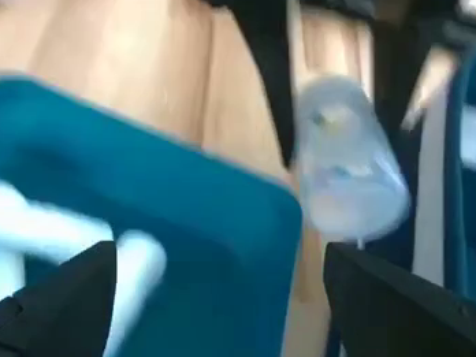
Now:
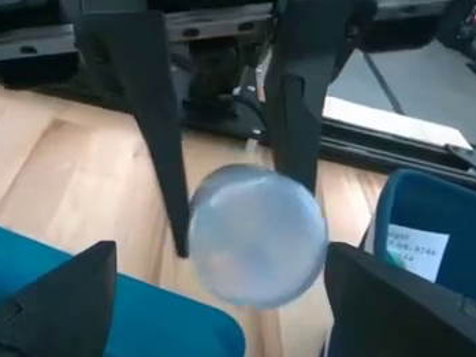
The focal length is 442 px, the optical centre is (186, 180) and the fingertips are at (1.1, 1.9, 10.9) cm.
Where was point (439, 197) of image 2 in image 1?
out of view
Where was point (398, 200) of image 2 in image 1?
[471, 84]
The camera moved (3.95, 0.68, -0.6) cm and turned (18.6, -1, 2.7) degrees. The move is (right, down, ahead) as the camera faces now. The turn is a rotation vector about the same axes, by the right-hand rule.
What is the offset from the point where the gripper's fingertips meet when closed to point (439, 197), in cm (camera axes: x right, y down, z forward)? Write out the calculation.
Match in image 1: out of view, so can't triangulate
Depth ≈ 28.0 cm
Right of the camera ≈ 16.2 cm
Down from the camera ≈ 1.1 cm
From the fingertips = (right, down, depth) - fingertips = (16.2, 1.1, 28.0) - (1.1, 1.9, 10.9) = (15.1, -0.8, 17.1) cm
Between the fingers? no
